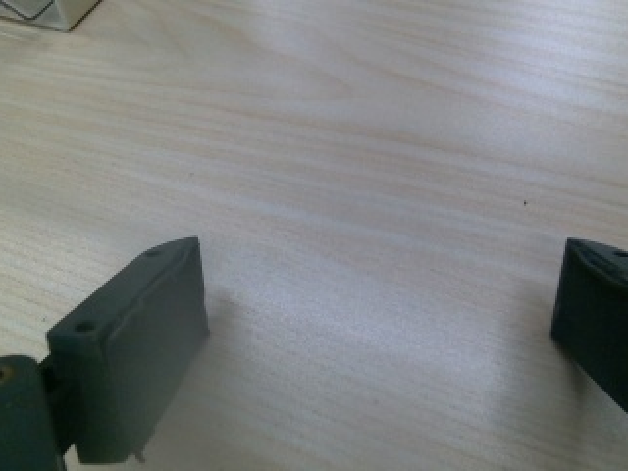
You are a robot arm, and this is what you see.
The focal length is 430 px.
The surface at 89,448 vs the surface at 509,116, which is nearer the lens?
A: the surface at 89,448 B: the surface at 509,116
A

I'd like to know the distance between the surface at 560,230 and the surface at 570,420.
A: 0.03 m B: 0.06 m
B

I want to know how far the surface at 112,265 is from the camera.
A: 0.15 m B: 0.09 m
A

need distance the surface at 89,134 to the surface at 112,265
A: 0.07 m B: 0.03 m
A

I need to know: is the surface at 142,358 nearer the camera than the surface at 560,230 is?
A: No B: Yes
B

